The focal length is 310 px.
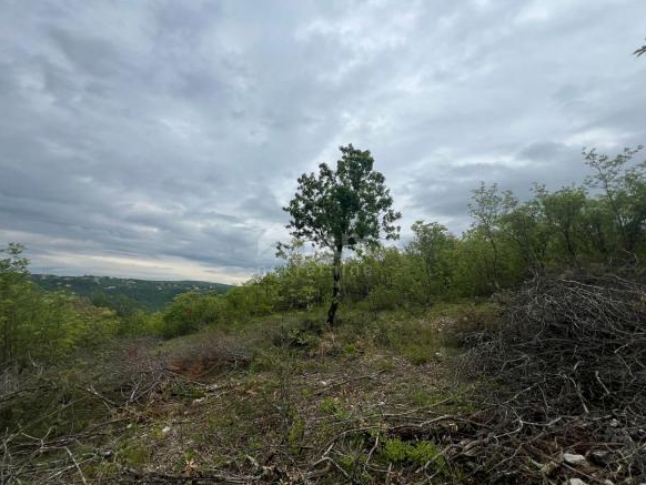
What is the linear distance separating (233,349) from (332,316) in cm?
297

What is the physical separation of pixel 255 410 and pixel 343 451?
157 centimetres

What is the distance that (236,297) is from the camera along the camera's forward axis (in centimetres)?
1556

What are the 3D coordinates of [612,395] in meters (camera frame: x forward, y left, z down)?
(3.18, -2.95, 1.58)

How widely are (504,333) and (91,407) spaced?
688 cm

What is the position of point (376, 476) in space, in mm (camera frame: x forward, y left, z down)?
(2579, -455, 2000)

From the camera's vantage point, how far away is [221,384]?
566 cm

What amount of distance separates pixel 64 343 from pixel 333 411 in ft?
21.2

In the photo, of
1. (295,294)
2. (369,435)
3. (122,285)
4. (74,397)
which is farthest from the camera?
(122,285)

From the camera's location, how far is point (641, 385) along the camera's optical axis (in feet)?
10.6

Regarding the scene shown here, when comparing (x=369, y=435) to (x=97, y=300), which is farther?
(x=97, y=300)

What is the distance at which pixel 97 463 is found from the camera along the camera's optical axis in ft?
10.4

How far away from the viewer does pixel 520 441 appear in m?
2.52

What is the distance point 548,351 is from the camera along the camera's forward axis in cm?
403

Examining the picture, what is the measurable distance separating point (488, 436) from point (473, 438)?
0.78 feet

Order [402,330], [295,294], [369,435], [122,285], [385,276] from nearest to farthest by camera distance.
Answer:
[369,435], [402,330], [295,294], [385,276], [122,285]

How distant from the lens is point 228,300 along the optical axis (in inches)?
623

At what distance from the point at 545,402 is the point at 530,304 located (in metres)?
2.31

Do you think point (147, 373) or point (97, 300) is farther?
point (97, 300)

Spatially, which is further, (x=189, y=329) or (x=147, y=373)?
(x=189, y=329)

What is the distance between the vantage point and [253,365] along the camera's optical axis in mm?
6310

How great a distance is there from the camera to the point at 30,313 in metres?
6.21

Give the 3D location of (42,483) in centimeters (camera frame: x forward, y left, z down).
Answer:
(263, 251, 216)
